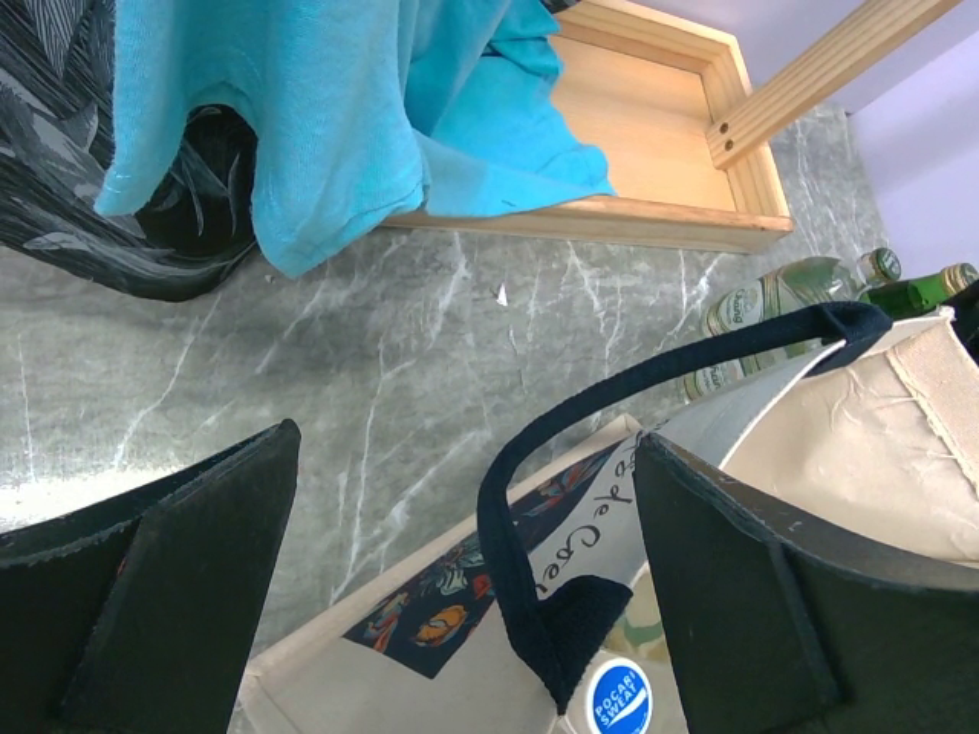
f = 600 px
| the blue-capped bottle at (620,698) separation from fingertips (mm) | 123 |
